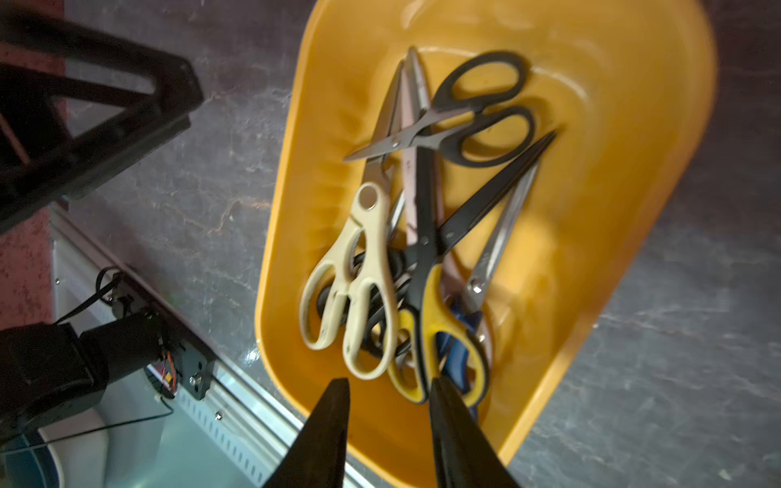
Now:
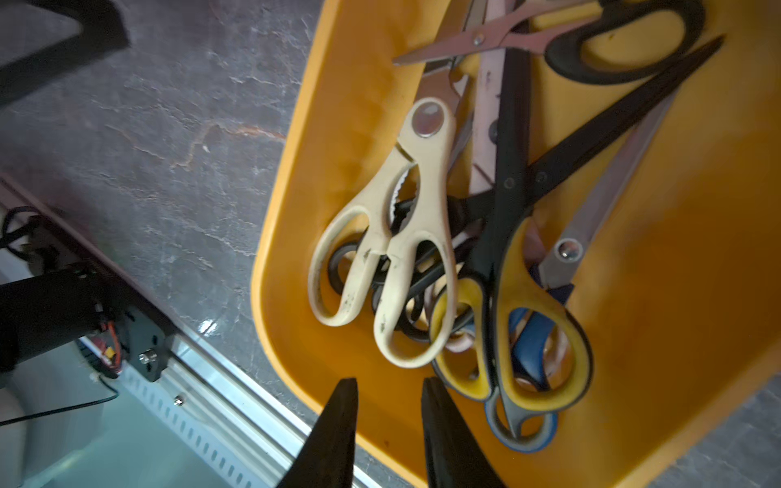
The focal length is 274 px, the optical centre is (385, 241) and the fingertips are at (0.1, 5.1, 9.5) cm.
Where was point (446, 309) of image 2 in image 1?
[388, 333]
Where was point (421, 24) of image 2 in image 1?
[362, 128]
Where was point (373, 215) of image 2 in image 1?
[338, 266]
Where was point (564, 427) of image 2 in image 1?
[479, 418]
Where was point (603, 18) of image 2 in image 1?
[474, 124]
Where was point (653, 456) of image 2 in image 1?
[519, 422]
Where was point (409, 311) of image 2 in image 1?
[375, 336]
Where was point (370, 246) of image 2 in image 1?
[337, 289]
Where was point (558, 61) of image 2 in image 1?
[448, 154]
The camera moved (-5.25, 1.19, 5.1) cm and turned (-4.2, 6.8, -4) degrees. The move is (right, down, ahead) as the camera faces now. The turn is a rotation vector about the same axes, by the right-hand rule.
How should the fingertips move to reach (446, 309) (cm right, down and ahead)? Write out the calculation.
Same point in image 1: (388, 333)
Lens distortion: small
Without the rotation = (388, 333) rotated by (4.2, -6.8, 4) degrees = (350, 311)
Disparity in x = 350 - 446 = -96 px
Pixels from centre = 350 - 385 = -35 px
Depth = (focal length * move right - pixels from centre * move ahead) / disparity = (274 * (-5.25) - (-35) * 5.1) / (-96) = (-1438.5 - (-178.5)) / (-96) = -1260 / (-96) = 13.1 cm
Right of the camera: about 2.9 cm
Down from the camera: about 3.0 cm
Offset = (right, down, depth) - fingertips = (2.9, 3.0, 13.1) - (0.1, 5.1, 9.5) = (2.8, -2.1, 3.6) cm
Would closing now pinch that exact spot? no
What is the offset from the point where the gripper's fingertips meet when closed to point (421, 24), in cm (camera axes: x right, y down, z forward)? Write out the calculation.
Same point in image 1: (362, 128)
Lens distortion: small
Without the rotation = (362, 128) rotated by (4.2, -6.8, 4) degrees = (337, 99)
Disparity in x = 337 - 421 = -84 px
Pixels from centre = 337 - 385 = -48 px
Depth = (focal length * move right - pixels from centre * move ahead) / disparity = (274 * (-5.25) - (-48) * 5.1) / (-84) = (-1438.5 - (-244.8)) / (-84) = -1193.7 / (-84) = 14.2 cm
Right of the camera: about 1.9 cm
Down from the camera: about -10.5 cm
Offset = (right, down, depth) - fingertips = (1.9, -10.5, 14.2) - (0.1, 5.1, 9.5) = (1.8, -15.6, 4.7) cm
Would closing now pinch that exact spot? no
